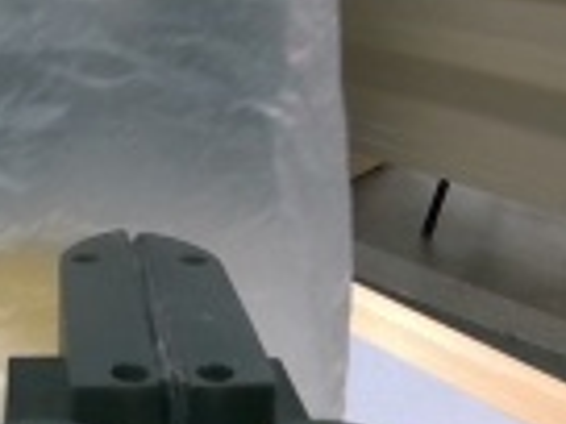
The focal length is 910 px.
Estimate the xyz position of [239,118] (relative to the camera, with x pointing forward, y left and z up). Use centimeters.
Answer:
(15.2, 0.8, 1.5)

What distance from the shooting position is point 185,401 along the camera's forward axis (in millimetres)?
81

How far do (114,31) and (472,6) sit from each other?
168.3 cm

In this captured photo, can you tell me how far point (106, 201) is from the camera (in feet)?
0.470

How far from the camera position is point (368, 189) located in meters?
2.401

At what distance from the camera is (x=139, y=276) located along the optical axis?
10.7cm

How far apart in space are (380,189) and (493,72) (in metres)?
0.666

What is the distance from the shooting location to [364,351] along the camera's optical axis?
1.729 feet

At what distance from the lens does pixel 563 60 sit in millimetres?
1688

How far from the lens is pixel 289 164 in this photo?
0.154 metres

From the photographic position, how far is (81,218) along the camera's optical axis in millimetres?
141

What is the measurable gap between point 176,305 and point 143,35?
0.067 m

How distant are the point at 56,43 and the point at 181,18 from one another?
0.069ft

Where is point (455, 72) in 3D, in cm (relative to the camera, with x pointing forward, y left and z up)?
(182.4, -30.3, 25.7)

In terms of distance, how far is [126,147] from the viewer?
14.6 cm

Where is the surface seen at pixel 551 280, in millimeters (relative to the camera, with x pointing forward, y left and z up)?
(2051, -530, -145)
